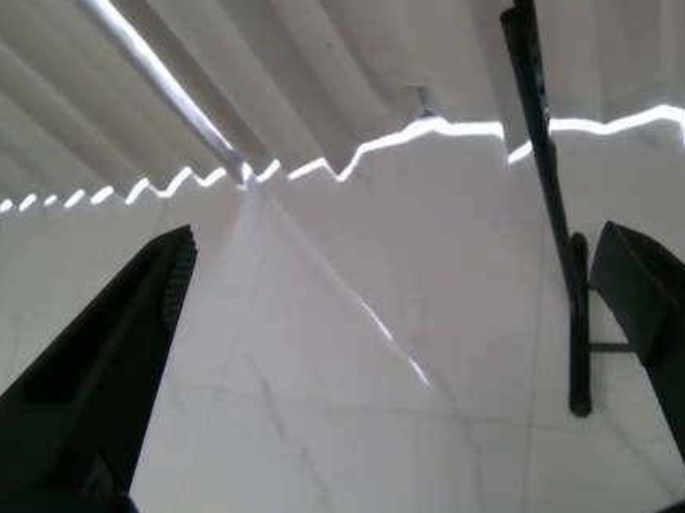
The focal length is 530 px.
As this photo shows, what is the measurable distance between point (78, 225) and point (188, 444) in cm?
112.6

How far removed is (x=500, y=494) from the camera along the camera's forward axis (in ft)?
3.180

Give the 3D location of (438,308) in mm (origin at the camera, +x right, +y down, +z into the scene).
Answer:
(228, 125, 1233)

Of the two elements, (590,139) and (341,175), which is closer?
(590,139)

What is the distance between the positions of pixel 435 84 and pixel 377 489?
3.517 feet

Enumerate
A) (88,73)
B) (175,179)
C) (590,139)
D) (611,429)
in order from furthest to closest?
(175,179) > (88,73) > (590,139) > (611,429)

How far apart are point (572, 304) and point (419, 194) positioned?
54.9cm

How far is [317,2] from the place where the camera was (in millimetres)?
1291

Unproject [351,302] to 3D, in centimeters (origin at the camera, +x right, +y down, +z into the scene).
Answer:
(2.5, 11.9, 134.3)

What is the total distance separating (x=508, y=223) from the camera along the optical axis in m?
1.273

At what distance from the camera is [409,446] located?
108.9 centimetres

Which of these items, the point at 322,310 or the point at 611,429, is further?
the point at 322,310

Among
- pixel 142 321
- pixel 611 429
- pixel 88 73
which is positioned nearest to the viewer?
pixel 142 321

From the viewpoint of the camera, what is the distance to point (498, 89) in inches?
50.83

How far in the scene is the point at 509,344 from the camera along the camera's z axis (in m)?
1.112

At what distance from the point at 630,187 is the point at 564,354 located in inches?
17.21

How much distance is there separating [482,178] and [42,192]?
182.3 cm

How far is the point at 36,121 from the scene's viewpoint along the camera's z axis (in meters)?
1.757

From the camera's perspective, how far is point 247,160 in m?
1.722

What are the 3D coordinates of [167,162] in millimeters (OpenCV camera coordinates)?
(-605, -327, 1828)

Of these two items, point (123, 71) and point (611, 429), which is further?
point (123, 71)

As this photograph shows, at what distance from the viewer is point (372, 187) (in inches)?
59.79

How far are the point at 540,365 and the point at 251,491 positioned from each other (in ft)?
2.278
